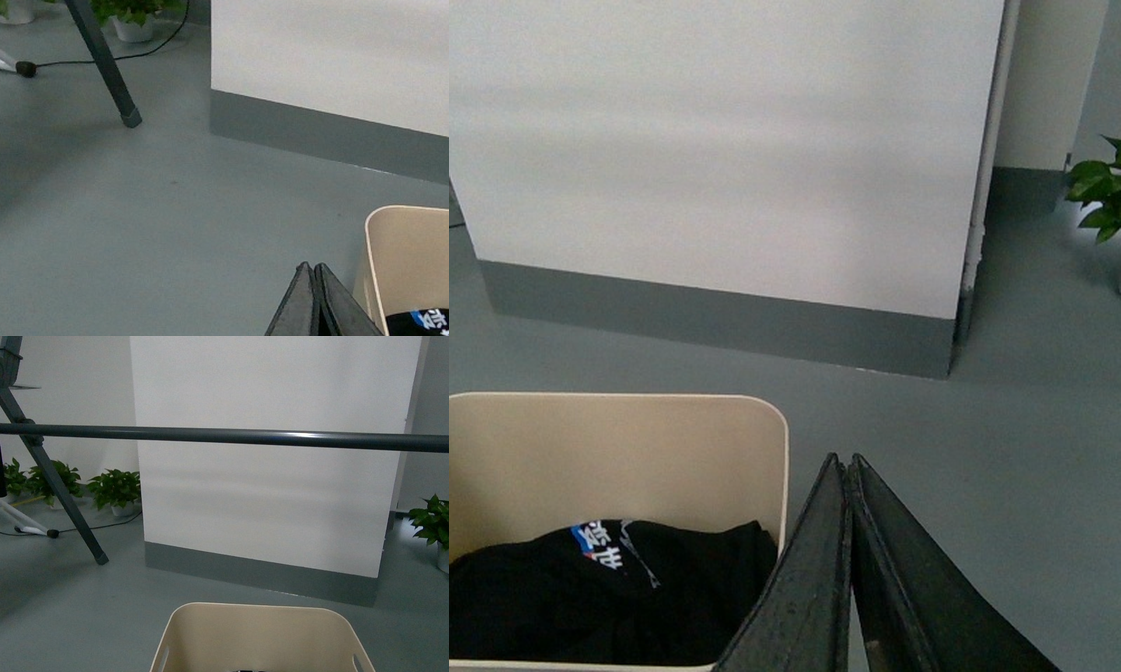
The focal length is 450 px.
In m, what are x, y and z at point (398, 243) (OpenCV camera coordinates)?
(0.220, 0.096, 0.542)

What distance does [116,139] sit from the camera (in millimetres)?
1131

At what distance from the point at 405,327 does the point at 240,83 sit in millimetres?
643

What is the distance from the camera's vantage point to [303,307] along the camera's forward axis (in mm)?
78

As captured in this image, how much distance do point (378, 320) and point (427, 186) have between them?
2.121ft

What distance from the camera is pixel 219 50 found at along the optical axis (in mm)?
1006

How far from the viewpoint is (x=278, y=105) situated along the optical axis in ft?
3.37

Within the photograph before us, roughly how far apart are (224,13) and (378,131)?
0.41m

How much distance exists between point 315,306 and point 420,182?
99.2 centimetres

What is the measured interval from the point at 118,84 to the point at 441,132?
0.72m

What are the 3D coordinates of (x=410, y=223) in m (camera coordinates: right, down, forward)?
(0.228, 0.068, 0.526)

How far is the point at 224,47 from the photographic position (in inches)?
39.35

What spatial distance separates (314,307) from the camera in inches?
3.08

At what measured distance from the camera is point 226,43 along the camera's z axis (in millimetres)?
992

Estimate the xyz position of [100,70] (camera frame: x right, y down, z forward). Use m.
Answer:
(-0.268, -0.215, 1.020)

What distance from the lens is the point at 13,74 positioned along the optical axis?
4.843 ft

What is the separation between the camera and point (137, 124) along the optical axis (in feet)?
3.91
